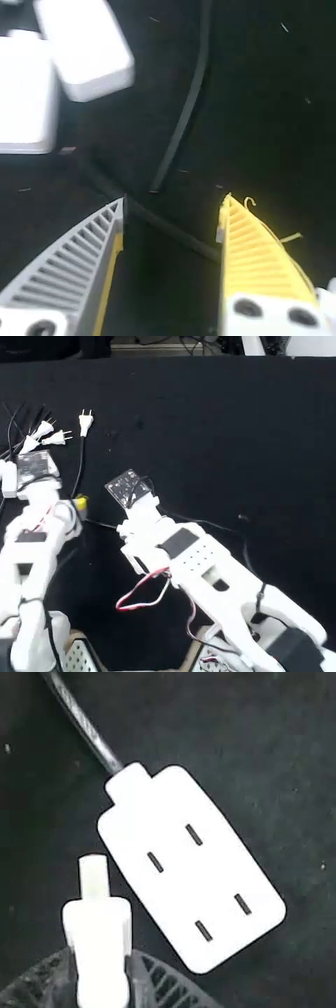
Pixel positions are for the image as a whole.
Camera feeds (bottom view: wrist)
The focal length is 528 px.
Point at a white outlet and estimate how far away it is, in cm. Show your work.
Location: (193, 868)
Edge pixels: (122, 771), (244, 947)
Size in pixels = sqrt((244 - 122)^2 + (947 - 771)^2) = 214 px
Real size ≈ 5.9 cm
Depth = focal length * real size / size in pixels = 528 * 5.9 / 214 = 14.6 cm
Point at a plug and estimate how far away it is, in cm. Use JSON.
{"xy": [96, 916], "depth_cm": 12.8}
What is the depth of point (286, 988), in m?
0.157
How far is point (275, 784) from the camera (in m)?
0.153
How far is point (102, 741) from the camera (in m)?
0.154
